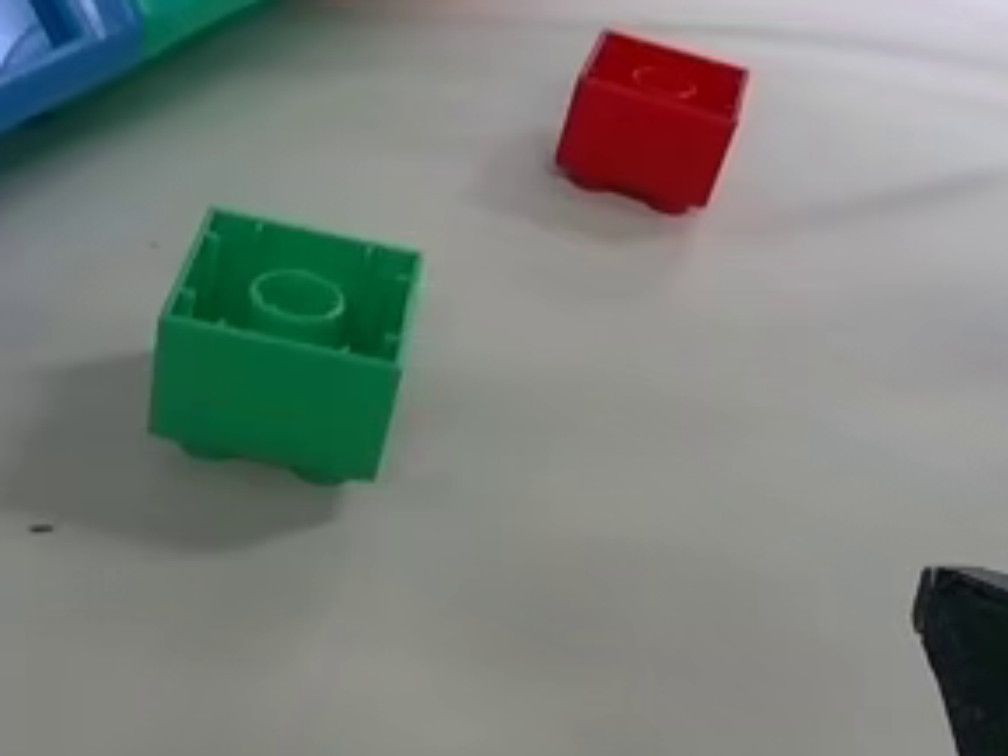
**Question:** Which one is less deep in the scene, the red block at (x=652, y=117) or the green block at (x=278, y=362)? Reply in plain English.
**Answer:** It's the green block.

**Question:** Do you know how wide the green block at (x=278, y=362) is? Reply in plain English.
**Answer:** 3.2 centimetres

**Question:** How long would a straight line from the red block at (x=652, y=117) to the green block at (x=278, y=362) be? Reply in plain English.
**Answer:** roughly 12.6 centimetres

**Question:** Find the true width of the red block at (x=652, y=117). Reply in plain English.
**Answer:** It's about 3.1 centimetres across.

